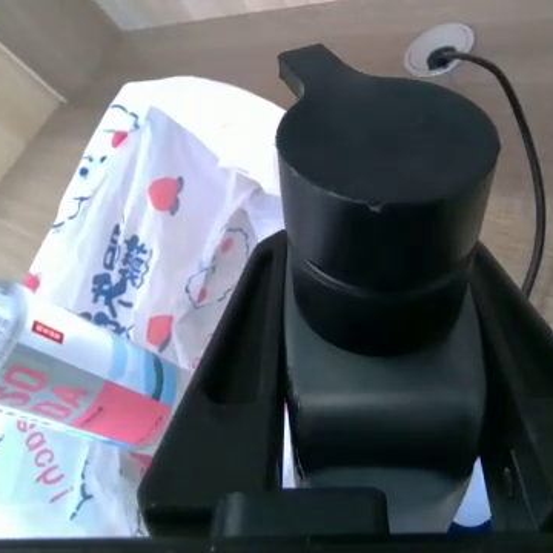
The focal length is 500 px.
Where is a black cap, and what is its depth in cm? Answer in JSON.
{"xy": [387, 143], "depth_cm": 7.1}
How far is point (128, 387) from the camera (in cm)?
26.3
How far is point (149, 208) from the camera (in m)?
0.37
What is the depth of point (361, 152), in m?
0.07
